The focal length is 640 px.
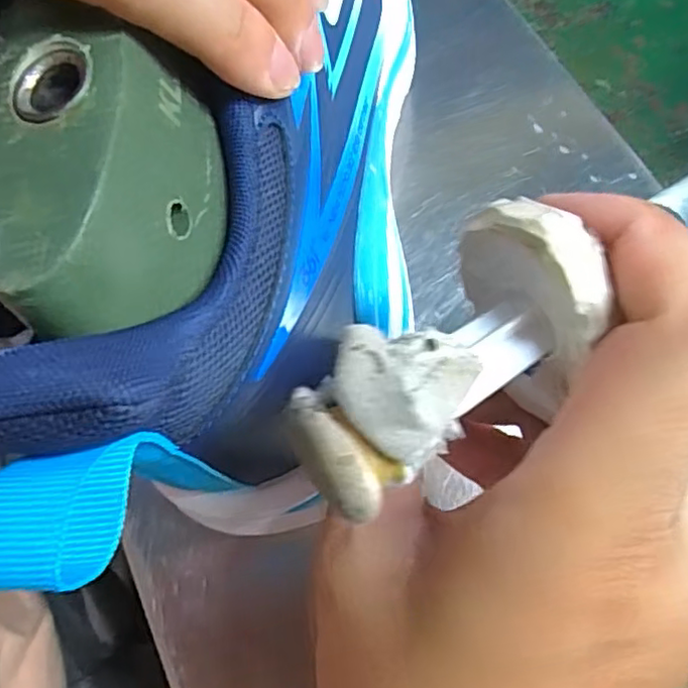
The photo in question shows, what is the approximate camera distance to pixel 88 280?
111 mm

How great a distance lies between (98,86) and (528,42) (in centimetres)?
22.2

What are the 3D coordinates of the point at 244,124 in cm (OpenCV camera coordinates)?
(-2.2, -4.9, 14.3)

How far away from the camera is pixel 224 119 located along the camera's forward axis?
0.142 metres

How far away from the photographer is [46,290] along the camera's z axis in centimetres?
10.8

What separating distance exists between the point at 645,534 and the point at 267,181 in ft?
0.337

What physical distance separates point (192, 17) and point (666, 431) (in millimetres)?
109

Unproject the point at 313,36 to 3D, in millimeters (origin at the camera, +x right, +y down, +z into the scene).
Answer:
(-7, -74, 152)

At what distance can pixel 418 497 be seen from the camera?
0.132 meters

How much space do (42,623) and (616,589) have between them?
30.3 centimetres

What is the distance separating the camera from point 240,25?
0.410 ft

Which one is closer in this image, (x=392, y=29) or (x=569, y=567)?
(x=569, y=567)

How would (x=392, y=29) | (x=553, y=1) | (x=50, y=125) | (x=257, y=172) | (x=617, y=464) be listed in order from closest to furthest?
1. (x=617, y=464)
2. (x=50, y=125)
3. (x=257, y=172)
4. (x=392, y=29)
5. (x=553, y=1)

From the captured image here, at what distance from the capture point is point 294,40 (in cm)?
14.4

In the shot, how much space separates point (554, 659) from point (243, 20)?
0.126m

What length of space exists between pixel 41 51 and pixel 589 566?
0.131 meters

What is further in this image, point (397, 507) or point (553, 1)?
point (553, 1)

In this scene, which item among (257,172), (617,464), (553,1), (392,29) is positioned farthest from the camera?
(553,1)

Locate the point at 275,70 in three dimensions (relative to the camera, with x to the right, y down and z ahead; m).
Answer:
(-0.015, -0.059, 0.136)

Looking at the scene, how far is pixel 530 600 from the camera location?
0.099 m

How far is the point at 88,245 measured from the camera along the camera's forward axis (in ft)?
0.360

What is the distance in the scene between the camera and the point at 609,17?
1.022 feet

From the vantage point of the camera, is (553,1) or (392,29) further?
(553,1)
